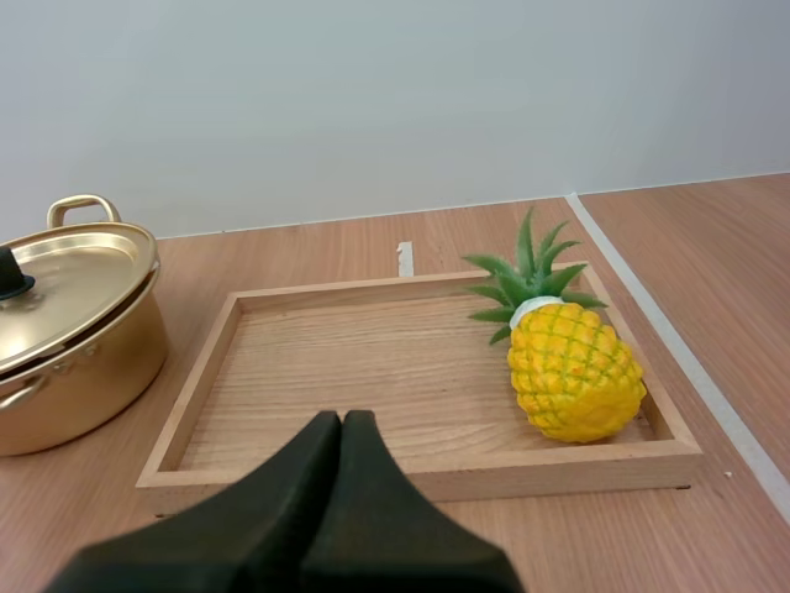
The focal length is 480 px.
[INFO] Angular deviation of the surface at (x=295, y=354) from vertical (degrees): 89
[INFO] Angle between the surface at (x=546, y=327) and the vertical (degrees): 69
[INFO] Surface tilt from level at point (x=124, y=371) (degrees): 80
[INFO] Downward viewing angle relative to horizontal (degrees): 36
